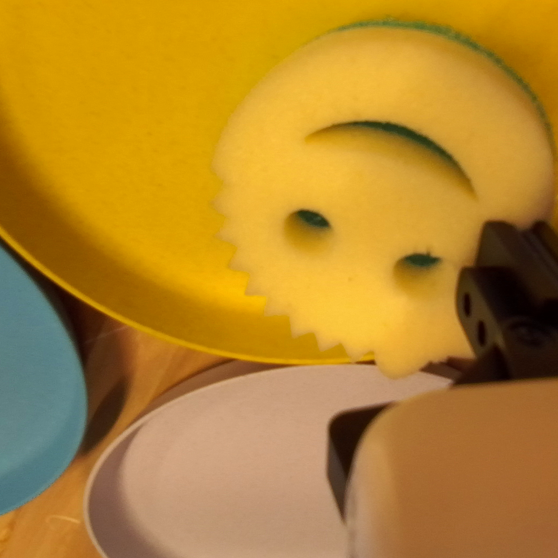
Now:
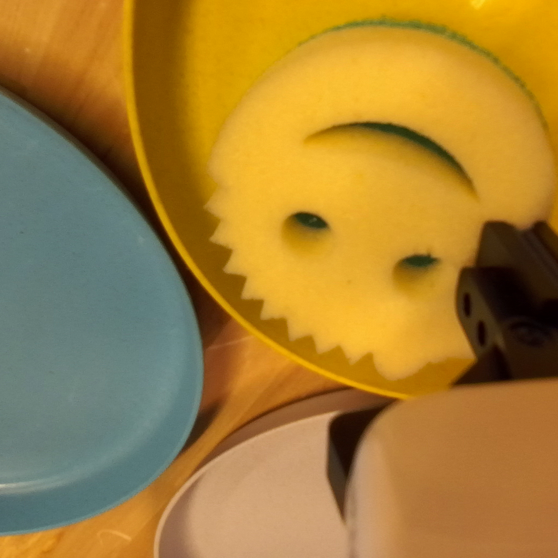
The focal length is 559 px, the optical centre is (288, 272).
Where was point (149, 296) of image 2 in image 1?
[24, 292]
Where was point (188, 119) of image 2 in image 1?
[5, 118]
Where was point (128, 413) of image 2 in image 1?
[38, 404]
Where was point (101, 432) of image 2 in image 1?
[19, 424]
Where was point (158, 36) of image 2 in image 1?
out of view
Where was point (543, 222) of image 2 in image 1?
on the gripper
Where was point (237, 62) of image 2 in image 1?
[39, 57]
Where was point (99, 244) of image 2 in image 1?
out of view
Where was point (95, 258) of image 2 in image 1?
out of view
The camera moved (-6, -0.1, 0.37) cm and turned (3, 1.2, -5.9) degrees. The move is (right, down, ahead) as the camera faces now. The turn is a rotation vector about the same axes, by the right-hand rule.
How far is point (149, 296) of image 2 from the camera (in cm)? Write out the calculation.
In image 1: (24, 292)
Lens distortion: small
With the camera's turn undone = (24, 292) rotated by (-3, -1.2, 5.9) degrees = (7, 293)
Disparity in x = 7 - 149 = -142 px
Pixels from centre = 7 - 288 = -281 px
Depth = (focal length * move right - pixels from centre * move ahead) / disparity = (559 * (-6) - (-281) * 0.37) / (-142) = (-3354 - (-103.97)) / (-142) = -3250.03 / (-142) = 22.9 cm
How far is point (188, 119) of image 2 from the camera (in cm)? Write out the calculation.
In image 1: (5, 118)
Lens distortion: small
With the camera's turn undone = (5, 118) rotated by (-3, -1.2, 5.9) degrees = (10, 119)
Disparity in x = 10 - 188 = -178 px
Pixels from centre = 10 - 288 = -278 px
Depth = (focal length * move right - pixels from centre * move ahead) / disparity = (559 * (-6) - (-278) * 0.37) / (-178) = (-3354 - (-102.86)) / (-178) = -3251.14 / (-178) = 18.3 cm
